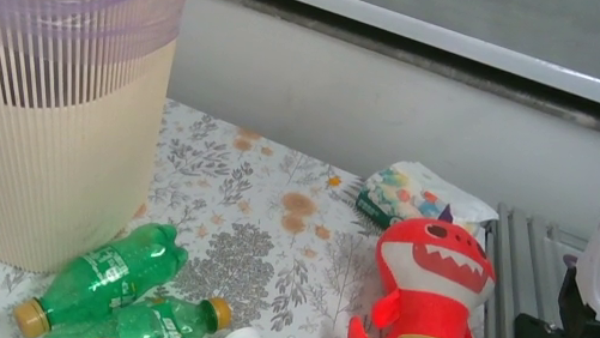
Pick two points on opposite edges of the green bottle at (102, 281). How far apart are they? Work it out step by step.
True size ≈ 15.1 cm
Edge pixels: (17, 324), (175, 245)
Size in the image = √((175 − 17)² + (324 − 245)²) = 177 px
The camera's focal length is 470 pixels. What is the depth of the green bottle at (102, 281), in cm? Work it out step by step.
Distance = focal length × true size ÷ size in the image = 470 × 15.1 ÷ 177 = 40.1 cm
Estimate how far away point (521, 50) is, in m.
0.650
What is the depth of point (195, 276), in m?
0.502
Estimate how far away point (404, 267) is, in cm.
47.6
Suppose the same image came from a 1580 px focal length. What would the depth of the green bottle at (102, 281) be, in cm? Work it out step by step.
Distance = focal length × true size ÷ size in the image = 1580 × 15.1 ÷ 177 = 134.8 cm
